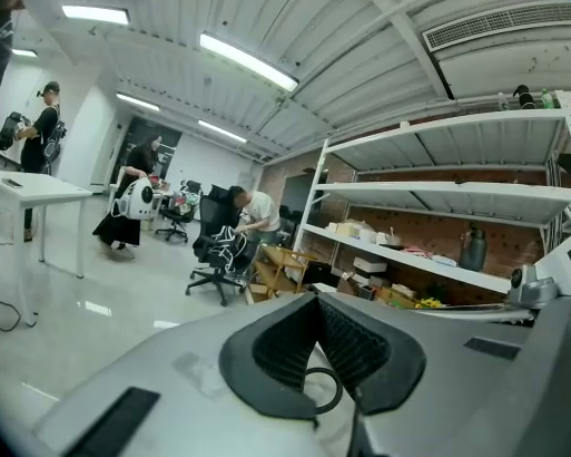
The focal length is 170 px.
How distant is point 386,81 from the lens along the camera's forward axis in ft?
4.178

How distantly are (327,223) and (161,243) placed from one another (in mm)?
2724

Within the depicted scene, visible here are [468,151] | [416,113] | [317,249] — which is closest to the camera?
[468,151]

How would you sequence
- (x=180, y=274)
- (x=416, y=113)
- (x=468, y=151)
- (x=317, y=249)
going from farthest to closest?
1. (x=317, y=249)
2. (x=180, y=274)
3. (x=416, y=113)
4. (x=468, y=151)

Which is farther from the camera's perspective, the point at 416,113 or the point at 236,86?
the point at 236,86

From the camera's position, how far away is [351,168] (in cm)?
211.5

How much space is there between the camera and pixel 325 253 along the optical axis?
2.234 meters

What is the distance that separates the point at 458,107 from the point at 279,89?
2369mm

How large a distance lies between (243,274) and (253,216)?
2.875 feet

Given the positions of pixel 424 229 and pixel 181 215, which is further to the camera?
pixel 181 215

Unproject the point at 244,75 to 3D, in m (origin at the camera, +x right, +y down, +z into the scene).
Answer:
(-0.697, -2.197, 1.908)

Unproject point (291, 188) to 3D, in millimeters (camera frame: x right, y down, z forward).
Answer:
(82, -633, 2656)

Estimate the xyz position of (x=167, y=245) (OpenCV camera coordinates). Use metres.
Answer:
(-1.975, 0.316, 2.627)

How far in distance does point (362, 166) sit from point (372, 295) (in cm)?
143.7

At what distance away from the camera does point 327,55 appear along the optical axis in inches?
48.66

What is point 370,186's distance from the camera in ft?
3.424

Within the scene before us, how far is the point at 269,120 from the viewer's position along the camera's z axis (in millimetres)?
3176

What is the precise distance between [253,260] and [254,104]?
9.053ft

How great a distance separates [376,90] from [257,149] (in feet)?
12.607

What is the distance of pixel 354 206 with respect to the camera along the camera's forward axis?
1.909 m

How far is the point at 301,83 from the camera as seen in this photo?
180.9 centimetres

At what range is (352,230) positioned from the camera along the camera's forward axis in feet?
4.107

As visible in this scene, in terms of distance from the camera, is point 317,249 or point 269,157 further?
point 269,157
